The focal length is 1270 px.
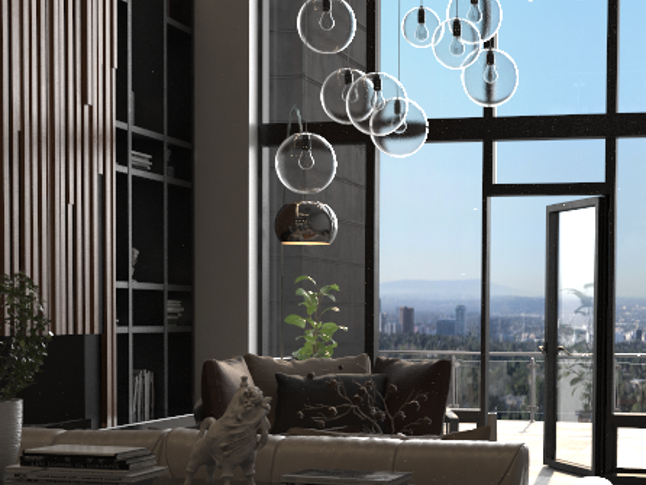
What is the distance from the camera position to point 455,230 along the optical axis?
9036 millimetres

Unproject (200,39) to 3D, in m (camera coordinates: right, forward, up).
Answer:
(-0.86, 9.47, 1.44)

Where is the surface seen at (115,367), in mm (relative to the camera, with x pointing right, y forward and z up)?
(-1268, 7909, -773)

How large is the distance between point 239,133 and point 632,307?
10.0ft

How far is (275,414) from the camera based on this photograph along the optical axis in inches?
288

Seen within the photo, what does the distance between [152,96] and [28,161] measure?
2.08m

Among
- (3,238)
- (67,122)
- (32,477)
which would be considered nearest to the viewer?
(32,477)

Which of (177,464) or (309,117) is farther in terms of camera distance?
(309,117)

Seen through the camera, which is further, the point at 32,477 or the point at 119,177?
the point at 119,177

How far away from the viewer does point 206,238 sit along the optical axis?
30.8 feet

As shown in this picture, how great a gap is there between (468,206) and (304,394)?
7.71 ft

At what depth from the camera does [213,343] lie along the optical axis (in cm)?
931

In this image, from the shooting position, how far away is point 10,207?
6.95 metres

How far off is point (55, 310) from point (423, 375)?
6.85 feet

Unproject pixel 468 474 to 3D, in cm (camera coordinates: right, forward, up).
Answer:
(36, 310, -58)

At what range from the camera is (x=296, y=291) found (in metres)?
9.41

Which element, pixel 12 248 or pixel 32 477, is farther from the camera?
pixel 12 248

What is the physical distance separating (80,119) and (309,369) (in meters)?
1.96

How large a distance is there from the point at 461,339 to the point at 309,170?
4266mm

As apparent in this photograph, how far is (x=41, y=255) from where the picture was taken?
7.17 m

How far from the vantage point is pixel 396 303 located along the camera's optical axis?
915cm

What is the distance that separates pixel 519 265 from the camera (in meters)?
26.5

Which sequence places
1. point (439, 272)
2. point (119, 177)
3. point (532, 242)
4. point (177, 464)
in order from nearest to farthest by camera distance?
point (177, 464) → point (119, 177) → point (439, 272) → point (532, 242)
